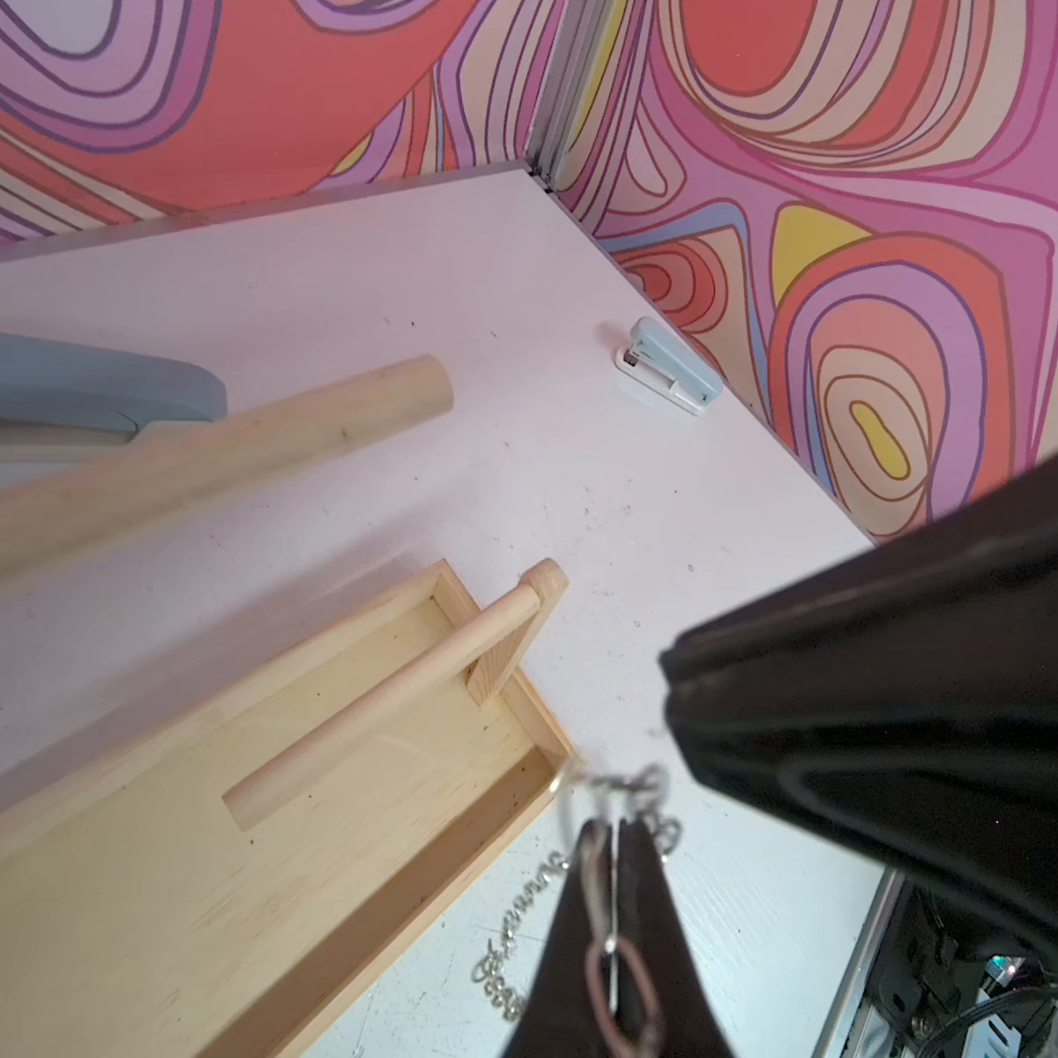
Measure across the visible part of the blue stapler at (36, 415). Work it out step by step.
Physical span ~ 6.9 cm
Opposite edges: (31, 460), (46, 340)
Span in pixels = sqrt((46 - 31)**2 + (460 - 340)**2) = 121 px
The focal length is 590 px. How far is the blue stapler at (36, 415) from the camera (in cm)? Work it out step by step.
Depth = focal length * physical span / span in pixels = 590 * 6.9 / 121 = 33.6 cm
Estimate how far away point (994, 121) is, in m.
0.47
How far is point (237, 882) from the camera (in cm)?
29.2
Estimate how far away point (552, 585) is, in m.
0.27
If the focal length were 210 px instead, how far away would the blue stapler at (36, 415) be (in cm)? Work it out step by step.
Depth = focal length * physical span / span in pixels = 210 * 6.9 / 121 = 12.0 cm
